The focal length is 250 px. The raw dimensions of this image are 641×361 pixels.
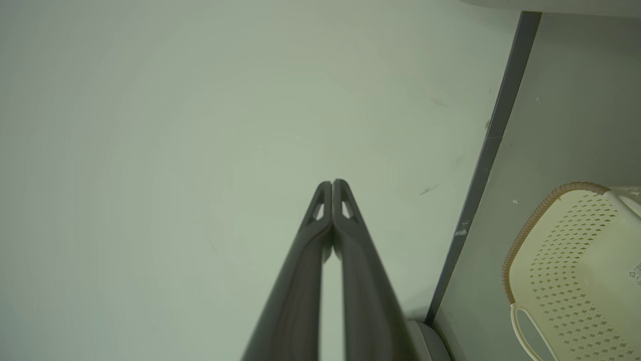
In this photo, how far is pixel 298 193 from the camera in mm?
627

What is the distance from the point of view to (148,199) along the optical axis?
58.5 centimetres

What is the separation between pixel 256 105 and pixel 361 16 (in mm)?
244

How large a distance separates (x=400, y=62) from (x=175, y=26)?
394 mm

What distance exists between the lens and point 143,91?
1.450 ft

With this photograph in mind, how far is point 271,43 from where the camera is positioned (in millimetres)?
423

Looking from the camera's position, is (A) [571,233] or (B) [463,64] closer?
(A) [571,233]

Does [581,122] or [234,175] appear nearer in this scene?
[581,122]

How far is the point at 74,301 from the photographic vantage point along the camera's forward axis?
790 mm

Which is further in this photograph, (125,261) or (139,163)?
(125,261)

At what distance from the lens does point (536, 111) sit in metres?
0.477

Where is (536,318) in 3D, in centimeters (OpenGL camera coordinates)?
(36.0, -23.1, -39.6)

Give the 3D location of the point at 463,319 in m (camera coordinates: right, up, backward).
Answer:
(0.505, -0.492, -0.859)

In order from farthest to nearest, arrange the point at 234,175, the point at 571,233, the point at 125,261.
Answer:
the point at 125,261
the point at 234,175
the point at 571,233

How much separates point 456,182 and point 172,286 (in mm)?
919

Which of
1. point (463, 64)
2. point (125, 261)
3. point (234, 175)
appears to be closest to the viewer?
point (463, 64)

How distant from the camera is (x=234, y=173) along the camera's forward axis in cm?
57.1

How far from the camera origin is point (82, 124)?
0.460 m

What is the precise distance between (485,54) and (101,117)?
74.7 centimetres

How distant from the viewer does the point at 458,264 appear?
0.857 m

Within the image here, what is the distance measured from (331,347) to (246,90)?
1.116 metres

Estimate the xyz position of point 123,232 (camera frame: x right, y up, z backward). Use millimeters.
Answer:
(-519, -138, -636)

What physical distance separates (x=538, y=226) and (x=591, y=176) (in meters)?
0.141
